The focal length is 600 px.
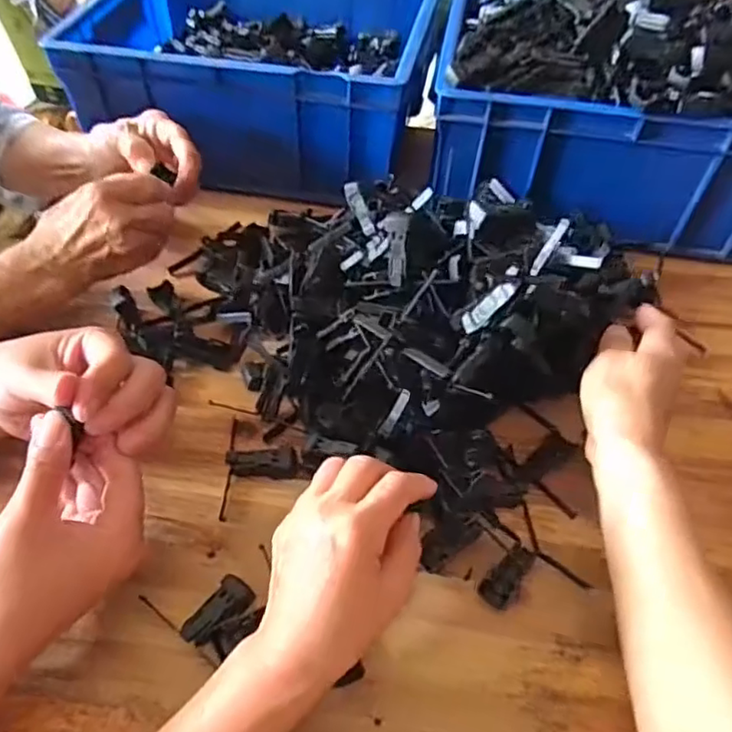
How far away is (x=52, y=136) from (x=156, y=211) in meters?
0.212

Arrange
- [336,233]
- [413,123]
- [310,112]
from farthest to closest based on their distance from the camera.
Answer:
[413,123] → [310,112] → [336,233]

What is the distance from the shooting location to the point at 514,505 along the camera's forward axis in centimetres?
40.8

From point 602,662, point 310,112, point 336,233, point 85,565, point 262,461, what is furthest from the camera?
point 310,112

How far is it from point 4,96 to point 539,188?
1.317 metres

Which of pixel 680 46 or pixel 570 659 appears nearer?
pixel 570 659

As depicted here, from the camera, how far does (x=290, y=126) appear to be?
60.1 cm

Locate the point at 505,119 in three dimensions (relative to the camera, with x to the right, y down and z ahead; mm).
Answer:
(119, -207, 559)

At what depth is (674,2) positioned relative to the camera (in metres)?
0.575

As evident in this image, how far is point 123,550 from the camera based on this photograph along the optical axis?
313 millimetres

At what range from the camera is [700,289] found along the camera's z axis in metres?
0.573

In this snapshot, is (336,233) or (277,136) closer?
(336,233)

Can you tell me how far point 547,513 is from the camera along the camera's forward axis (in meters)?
0.403

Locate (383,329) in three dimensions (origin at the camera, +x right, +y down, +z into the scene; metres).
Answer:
(0.011, -0.021, 0.404)

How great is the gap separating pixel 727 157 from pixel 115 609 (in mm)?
584

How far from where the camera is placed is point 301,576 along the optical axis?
278 millimetres

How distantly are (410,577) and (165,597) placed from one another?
159 millimetres

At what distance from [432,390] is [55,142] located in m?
0.463

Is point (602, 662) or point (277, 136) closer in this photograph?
point (602, 662)

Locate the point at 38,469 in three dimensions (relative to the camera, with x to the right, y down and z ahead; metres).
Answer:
(-0.171, 0.055, 0.302)

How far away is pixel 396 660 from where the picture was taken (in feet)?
1.091

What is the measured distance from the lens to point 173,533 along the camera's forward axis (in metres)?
0.384

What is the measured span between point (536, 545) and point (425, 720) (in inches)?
5.28
